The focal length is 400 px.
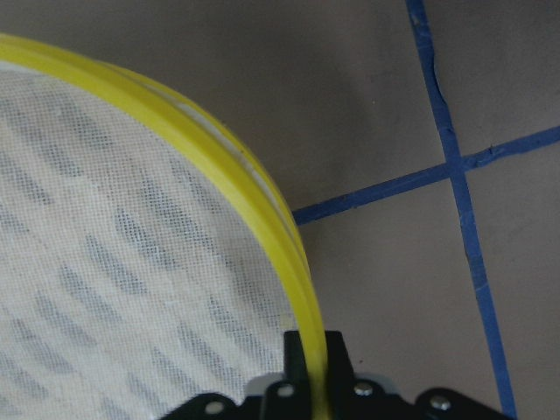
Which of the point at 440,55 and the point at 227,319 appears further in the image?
the point at 440,55

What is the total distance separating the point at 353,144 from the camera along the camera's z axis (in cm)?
25.1

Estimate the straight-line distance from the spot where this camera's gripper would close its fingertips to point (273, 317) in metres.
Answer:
0.022

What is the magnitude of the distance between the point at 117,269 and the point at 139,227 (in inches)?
0.80

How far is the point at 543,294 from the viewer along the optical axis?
276mm

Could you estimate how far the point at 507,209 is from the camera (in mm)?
263

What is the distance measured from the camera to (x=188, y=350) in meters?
0.173

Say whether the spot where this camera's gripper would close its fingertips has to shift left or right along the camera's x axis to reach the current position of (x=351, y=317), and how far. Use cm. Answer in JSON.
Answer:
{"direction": "right", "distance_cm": 3.3}

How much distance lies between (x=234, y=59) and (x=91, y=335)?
0.165 meters

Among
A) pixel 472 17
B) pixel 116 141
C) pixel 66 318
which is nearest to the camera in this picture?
pixel 116 141

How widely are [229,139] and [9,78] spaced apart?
0.267 feet

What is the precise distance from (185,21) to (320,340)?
195mm

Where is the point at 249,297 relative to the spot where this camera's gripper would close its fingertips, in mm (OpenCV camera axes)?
(-25, -23, 4)

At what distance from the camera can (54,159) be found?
0.499 feet

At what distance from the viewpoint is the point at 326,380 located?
0.133 m

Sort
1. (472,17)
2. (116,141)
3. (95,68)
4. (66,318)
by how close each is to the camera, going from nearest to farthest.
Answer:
(95,68) → (116,141) → (66,318) → (472,17)

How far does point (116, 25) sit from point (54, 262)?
0.473 ft

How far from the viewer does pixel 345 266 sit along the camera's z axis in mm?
264

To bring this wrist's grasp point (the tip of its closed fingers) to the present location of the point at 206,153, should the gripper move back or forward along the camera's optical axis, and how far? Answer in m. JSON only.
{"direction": "back", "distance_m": 0.043}

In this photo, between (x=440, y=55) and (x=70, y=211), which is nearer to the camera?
(x=70, y=211)

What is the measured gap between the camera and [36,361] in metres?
0.174

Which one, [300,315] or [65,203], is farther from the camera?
[65,203]

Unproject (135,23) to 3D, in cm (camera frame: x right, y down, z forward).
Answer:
(-8.6, -10.6, 23.2)

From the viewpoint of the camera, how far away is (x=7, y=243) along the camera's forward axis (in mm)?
161

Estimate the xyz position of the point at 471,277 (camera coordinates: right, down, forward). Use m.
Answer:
(0.124, 0.047, 0.270)

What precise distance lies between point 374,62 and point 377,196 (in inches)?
3.22

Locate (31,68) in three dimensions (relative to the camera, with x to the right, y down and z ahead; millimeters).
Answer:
(-74, -40, 117)
